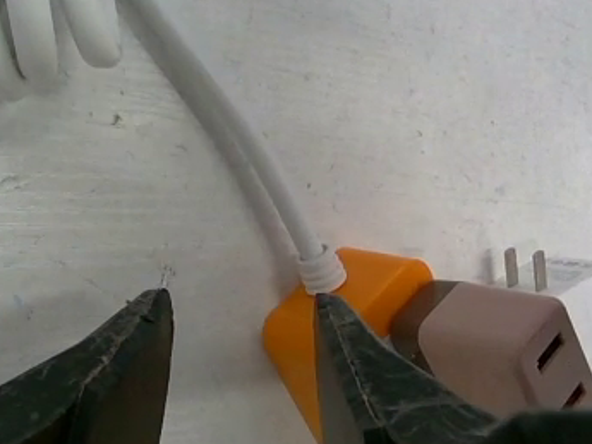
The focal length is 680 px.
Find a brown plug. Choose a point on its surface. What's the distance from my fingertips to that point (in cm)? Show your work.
Where the fingertips would meet: pixel (240, 308), depth: about 14.9 cm
Brown plug: pixel (505, 350), depth: about 16.9 cm
Forward = object depth - fingertip depth = 16.9 - 14.9 = 2.0 cm
Right of the fingertips: about 6.6 cm
Down from the fingertips: about 1.3 cm
Straight-line distance = sqrt(forward^2 + right^2 + down^2) = sqrt(2.0^2 + 6.6^2 + 1.3^2) = 7.0 cm
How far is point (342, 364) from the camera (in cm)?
10.1
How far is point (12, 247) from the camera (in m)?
0.164
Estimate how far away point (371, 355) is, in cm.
10.4
